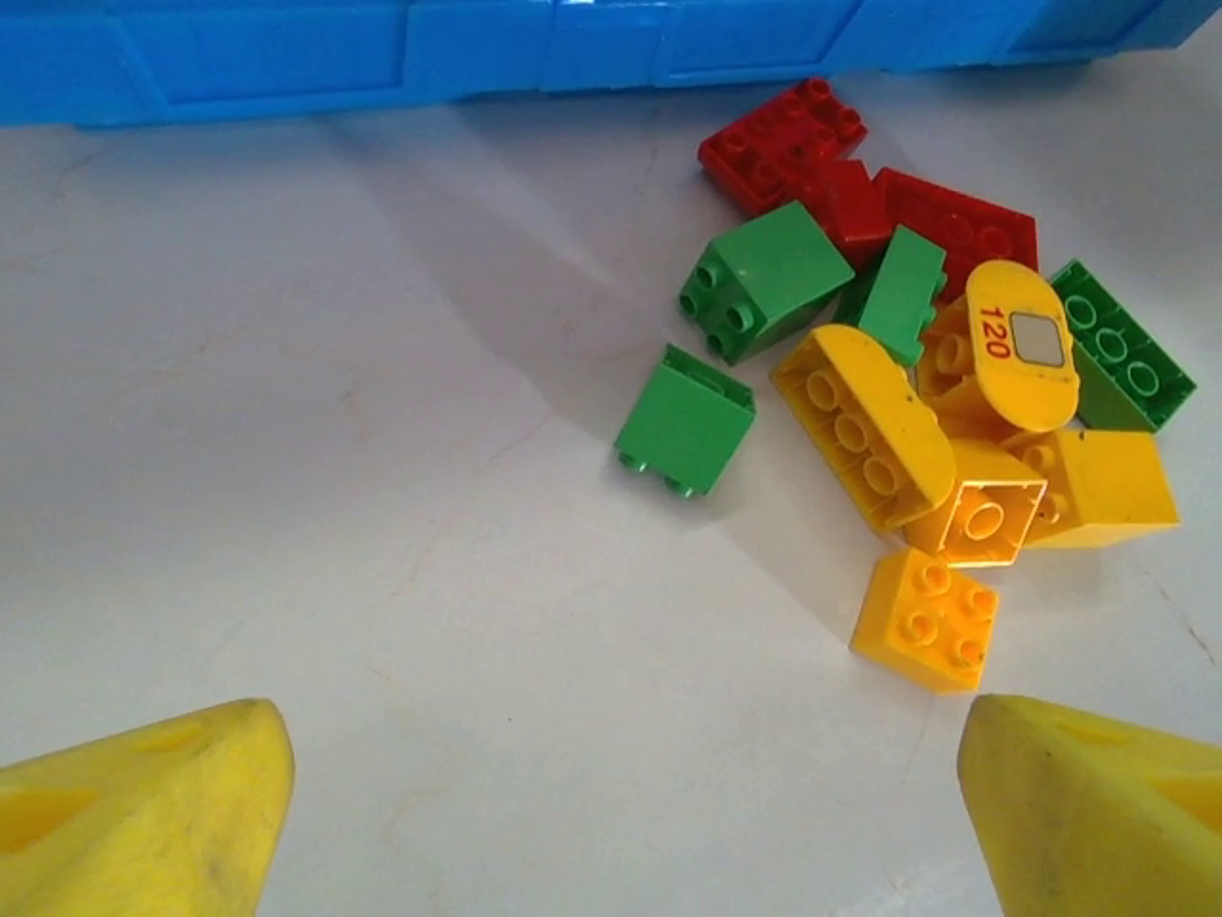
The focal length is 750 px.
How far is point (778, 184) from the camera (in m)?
0.26
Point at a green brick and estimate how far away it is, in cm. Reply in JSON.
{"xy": [760, 281], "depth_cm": 22.8}
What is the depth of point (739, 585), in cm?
22.6
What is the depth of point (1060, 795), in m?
0.07
